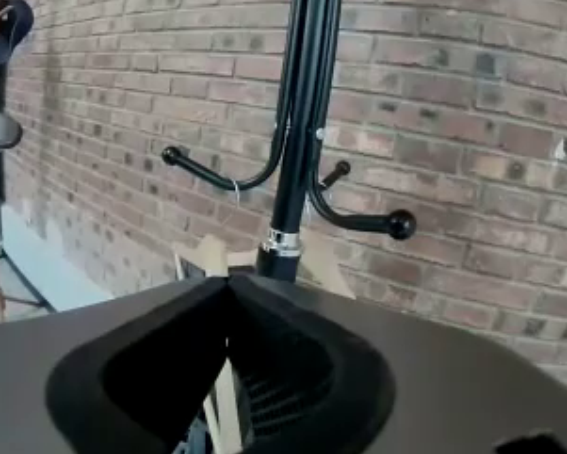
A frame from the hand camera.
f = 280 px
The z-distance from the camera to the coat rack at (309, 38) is 24.1 cm.
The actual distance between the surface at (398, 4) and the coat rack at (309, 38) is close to 34.9 cm.
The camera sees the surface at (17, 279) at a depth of 126.2 cm.
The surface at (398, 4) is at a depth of 42.2 cm.
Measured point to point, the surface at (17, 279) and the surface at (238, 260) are 164.8 cm apart.
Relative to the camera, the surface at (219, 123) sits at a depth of 62.6 cm.
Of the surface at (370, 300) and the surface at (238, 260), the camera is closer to the surface at (238, 260).
